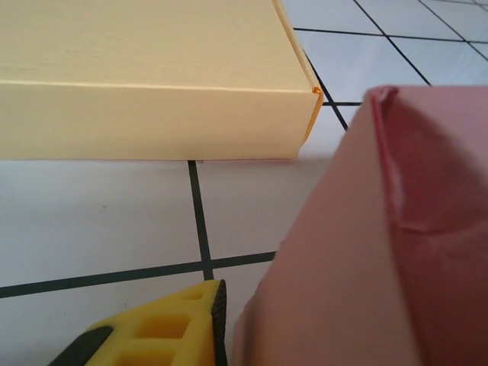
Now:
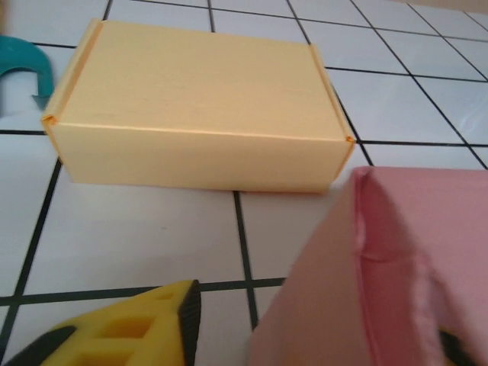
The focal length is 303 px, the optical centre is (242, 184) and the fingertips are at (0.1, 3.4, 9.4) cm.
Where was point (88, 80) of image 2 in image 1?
out of view
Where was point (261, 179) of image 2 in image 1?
[219, 144]
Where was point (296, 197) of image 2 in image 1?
[263, 164]
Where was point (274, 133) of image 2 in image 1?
[228, 84]
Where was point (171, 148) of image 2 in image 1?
[104, 108]
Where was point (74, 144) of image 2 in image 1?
out of view
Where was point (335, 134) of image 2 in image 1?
[301, 85]
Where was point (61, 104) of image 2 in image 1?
out of view
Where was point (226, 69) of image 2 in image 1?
[171, 18]
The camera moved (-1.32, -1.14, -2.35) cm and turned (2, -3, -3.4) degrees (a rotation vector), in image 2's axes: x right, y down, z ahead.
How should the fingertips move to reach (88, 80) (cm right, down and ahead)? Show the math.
Match in image 1: out of view, so can't triangulate
Depth by eye ≈ 15.4 cm
Right of the camera = (x - centre x) × depth / focal length = (88 - 242) × 15.4 / 303 = -7.8 cm
Down from the camera = (y - centre y) × depth / focal length = (80 - 184) × 15.4 / 303 = -5.3 cm
From the fingertips = (right, down, depth) - fingertips = (-7.8, -5.3, 15.4) - (0.1, 3.4, 9.4) = (-7.9, -8.7, 6.0) cm
Between the fingers? no
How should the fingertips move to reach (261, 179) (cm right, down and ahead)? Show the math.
Match in image 1: (219, 144)
Lens distortion: small
Without the rotation = (219, 144) rotated by (-2, 3, 3.4) degrees = (237, 154)
Parallax in y = 154 - 179 = -25 px
Pixels from centre = 154 - 184 = -30 px
Depth = (focal length × move down - pixels from centre × move ahead) / parallax = (303 × (-1.14) - (-30) × (-2.35)) / (-25) = (-345.42 - 70.5) / (-25) = -415.92 / (-25) = 16.6 cm
Right of the camera = (x - centre x) × depth / focal length = (261 - 242) × 16.6 / 303 = 1.0 cm
Down from the camera = (y - centre y) × depth / focal length = (179 - 184) × 16.6 / 303 = -0.3 cm
From the fingertips = (right, down, depth) - fingertips = (1.0, -0.3, 16.6) - (0.1, 3.4, 9.4) = (0.9, -3.7, 7.2) cm
Between the fingers? no
